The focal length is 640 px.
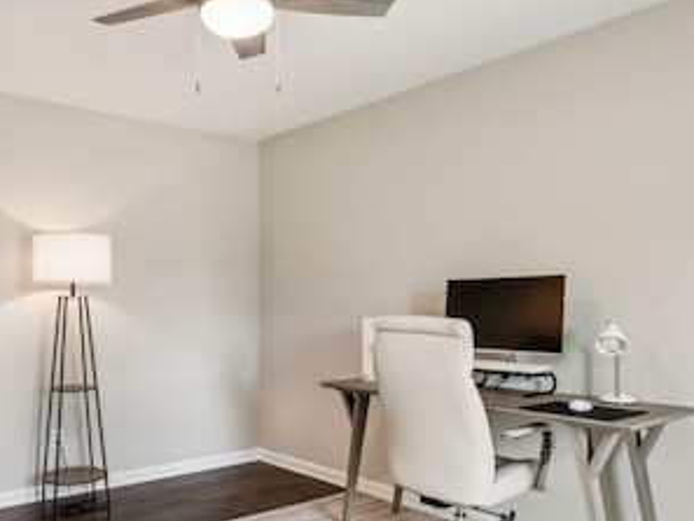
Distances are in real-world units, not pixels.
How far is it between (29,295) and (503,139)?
284 centimetres

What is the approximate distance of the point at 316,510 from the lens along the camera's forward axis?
3.57 m

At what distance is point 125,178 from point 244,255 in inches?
42.9

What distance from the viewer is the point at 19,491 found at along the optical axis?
11.4ft

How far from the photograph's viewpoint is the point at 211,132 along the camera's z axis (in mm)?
4665

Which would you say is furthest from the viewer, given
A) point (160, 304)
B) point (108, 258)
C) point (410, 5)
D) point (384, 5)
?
point (160, 304)

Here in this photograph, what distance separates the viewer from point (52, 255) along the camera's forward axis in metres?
3.40

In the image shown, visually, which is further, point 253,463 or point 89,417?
point 253,463

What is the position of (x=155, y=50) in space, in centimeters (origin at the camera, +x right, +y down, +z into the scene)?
(-96, -102, 316)

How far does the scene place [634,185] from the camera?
305 centimetres

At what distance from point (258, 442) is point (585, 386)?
2.59m

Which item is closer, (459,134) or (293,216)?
(459,134)

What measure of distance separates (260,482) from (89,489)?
3.67ft

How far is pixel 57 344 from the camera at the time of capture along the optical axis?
3720 mm

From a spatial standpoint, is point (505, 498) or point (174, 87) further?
point (174, 87)

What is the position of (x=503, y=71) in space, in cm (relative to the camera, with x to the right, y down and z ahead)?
(76, -95, 355)

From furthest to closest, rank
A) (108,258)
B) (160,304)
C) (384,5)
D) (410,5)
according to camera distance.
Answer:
1. (160,304)
2. (108,258)
3. (410,5)
4. (384,5)

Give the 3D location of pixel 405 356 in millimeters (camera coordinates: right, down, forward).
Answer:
(219, 402, 2644)

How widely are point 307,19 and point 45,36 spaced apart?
1.22 meters

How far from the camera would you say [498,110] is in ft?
11.7

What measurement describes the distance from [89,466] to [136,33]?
258 cm

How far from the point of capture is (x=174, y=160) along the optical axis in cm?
446

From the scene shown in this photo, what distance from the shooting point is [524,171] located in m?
3.43
